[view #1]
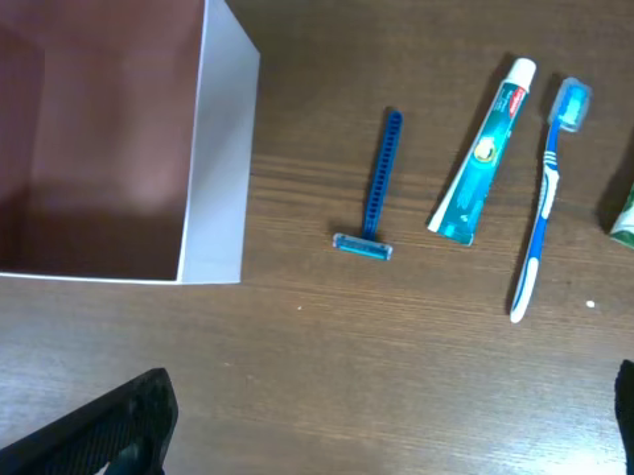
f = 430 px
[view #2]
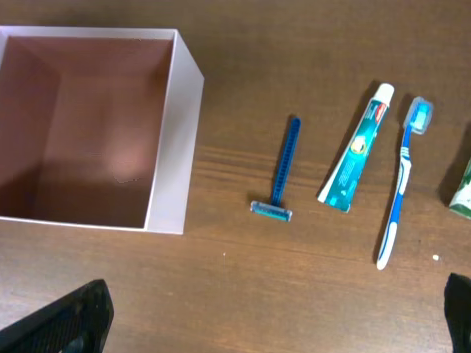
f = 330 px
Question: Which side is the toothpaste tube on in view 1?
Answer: right

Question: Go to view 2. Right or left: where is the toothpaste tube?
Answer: right

